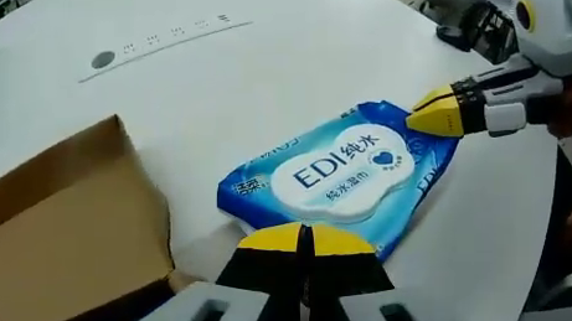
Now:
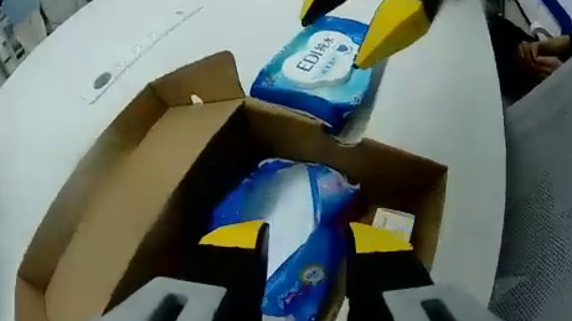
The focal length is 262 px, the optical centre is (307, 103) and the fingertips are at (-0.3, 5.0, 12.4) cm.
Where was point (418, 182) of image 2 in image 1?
out of view
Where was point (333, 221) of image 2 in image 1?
out of view
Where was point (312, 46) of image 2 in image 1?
[337, 145]
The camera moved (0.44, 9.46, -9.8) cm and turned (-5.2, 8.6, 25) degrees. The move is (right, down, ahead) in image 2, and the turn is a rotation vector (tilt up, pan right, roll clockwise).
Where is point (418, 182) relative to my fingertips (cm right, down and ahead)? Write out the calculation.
In image 1: out of view, so can't triangulate
Estimated depth ≈ 16.4 cm
Right of the camera ≈ 7.7 cm
Down from the camera ≈ 5.5 cm
Offset = (right, down, depth) − fingertips = (7.7, 5.5, 16.4) − (-0.3, 5.0, 12.4) = (8.0, 0.5, 4.0) cm
Between the fingers? no
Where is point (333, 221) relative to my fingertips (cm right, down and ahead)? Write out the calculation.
In image 1: out of view, so can't triangulate
Estimated depth ≈ 16.3 cm
Right of the camera ≈ 1.7 cm
Down from the camera ≈ 7.9 cm
Offset = (right, down, depth) − fingertips = (1.7, 7.9, 16.3) − (-0.3, 5.0, 12.4) = (2.0, 2.9, 3.9) cm
Between the fingers? no
